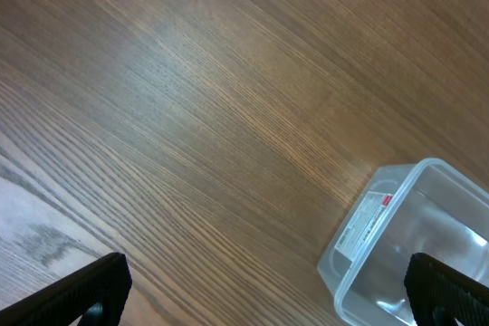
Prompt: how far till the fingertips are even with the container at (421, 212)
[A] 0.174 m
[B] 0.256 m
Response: B

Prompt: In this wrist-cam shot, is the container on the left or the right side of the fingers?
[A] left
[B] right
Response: B

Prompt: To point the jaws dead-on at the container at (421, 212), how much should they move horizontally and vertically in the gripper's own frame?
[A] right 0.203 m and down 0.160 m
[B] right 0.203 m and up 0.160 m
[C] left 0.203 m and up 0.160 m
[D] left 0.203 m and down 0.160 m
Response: A

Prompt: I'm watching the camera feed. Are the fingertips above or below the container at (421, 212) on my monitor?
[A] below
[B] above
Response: A

